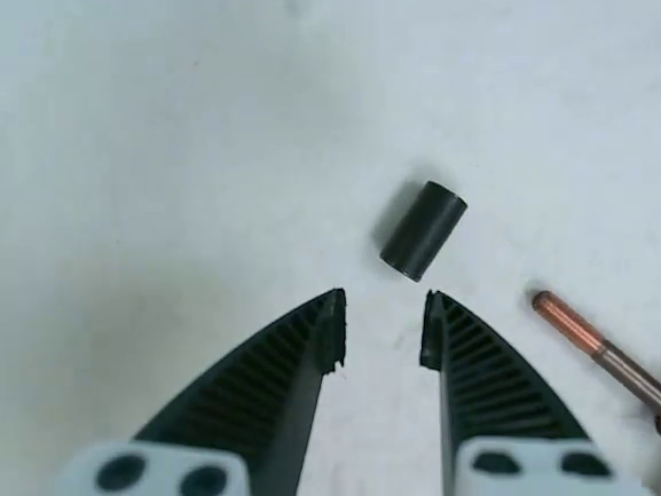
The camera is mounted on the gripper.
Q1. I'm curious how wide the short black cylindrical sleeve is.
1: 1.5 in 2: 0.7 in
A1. 2

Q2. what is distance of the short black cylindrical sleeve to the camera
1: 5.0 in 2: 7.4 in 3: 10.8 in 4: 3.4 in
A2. 2

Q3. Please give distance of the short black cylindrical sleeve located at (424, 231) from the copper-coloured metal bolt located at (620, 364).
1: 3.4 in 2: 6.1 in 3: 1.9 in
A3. 1

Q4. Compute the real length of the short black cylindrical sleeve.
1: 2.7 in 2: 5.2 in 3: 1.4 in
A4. 3

